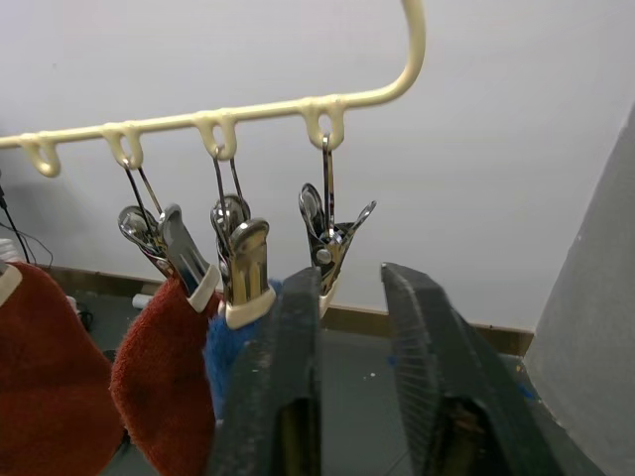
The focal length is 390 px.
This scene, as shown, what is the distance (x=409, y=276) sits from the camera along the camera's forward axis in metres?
0.090

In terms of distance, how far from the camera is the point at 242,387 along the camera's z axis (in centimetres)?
6.3

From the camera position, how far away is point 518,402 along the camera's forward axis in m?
0.063

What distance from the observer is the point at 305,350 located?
67 mm

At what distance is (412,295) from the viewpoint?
0.080m

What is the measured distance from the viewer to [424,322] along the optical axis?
7.2 cm

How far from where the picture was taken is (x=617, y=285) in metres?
0.734
